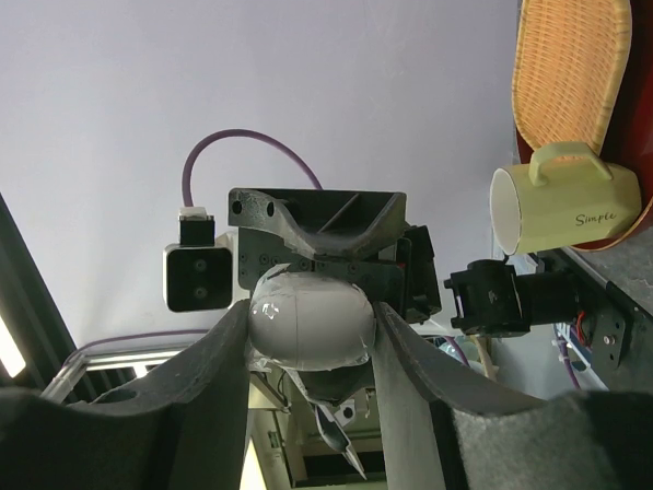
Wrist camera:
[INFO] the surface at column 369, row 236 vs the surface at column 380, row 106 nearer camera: the surface at column 369, row 236
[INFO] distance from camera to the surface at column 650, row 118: 35.7 cm
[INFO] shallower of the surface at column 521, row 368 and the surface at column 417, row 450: the surface at column 417, row 450
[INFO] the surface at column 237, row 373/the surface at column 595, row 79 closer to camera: the surface at column 237, row 373
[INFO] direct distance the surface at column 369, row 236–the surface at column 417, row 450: 9.2 cm
